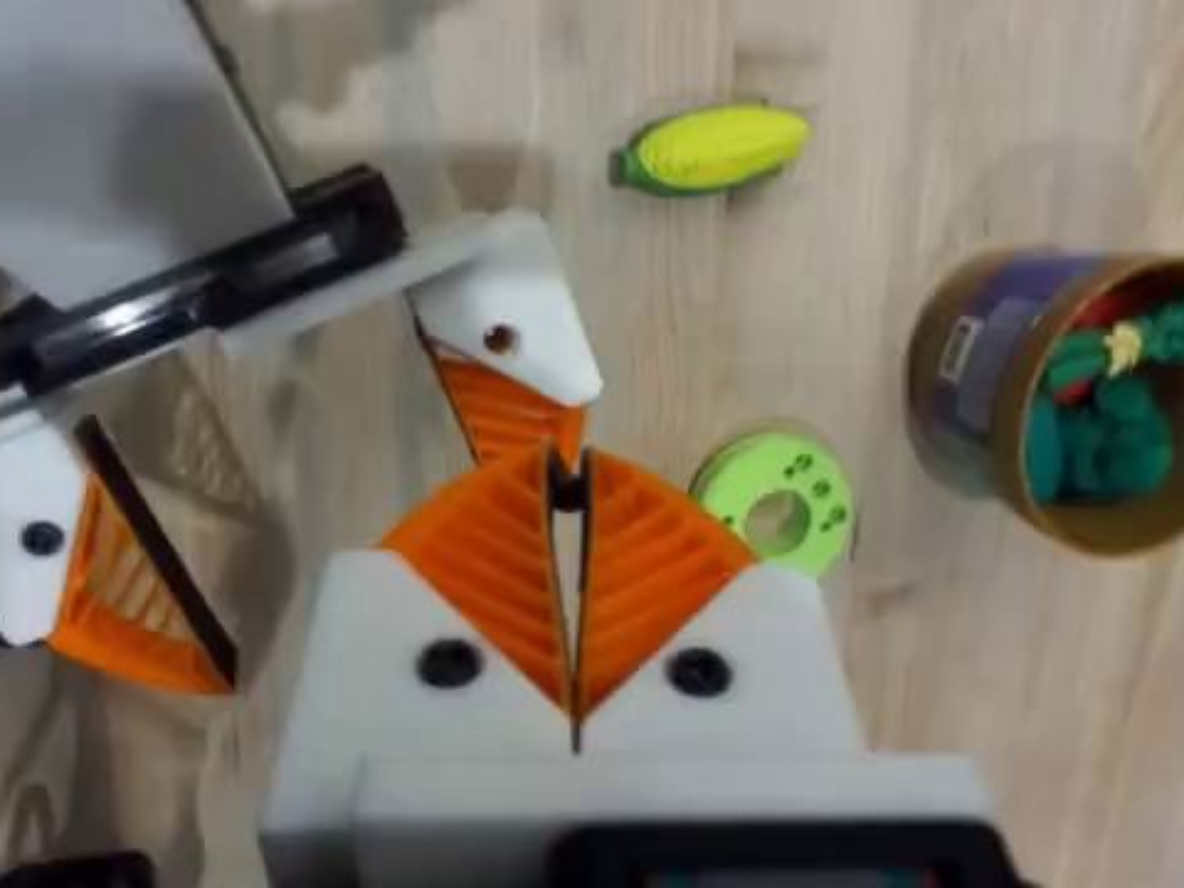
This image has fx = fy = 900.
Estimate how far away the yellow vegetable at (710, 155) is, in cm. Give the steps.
True size ≈ 3.6 cm
Edges: (703, 110), (716, 193)
Size in pixels = √((716 - 703)² + (193 - 110)²) = 84 px
Distance = focal length · true size / size in pixels = 900 · 3.6 / 84 = 38.6 cm
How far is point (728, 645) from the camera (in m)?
0.145
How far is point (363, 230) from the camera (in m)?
0.214
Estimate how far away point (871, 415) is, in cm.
48.4
